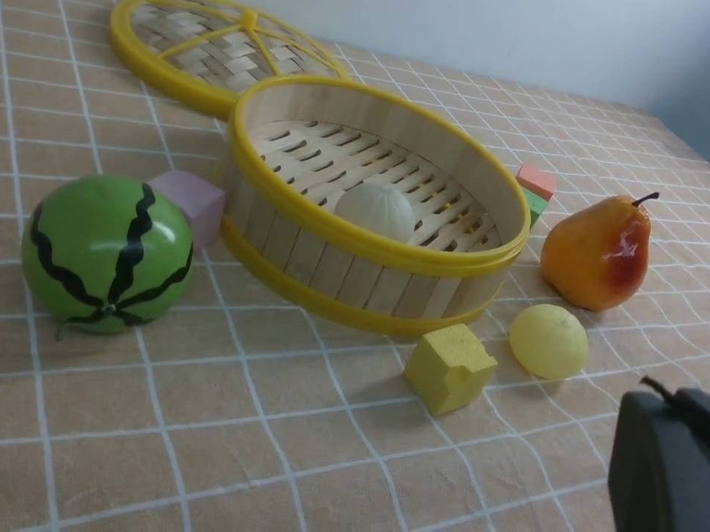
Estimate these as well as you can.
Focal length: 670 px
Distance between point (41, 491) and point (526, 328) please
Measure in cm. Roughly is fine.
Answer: Approximately 29 cm
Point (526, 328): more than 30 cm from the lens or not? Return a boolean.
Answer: True
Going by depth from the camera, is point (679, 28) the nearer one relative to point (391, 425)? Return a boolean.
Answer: False
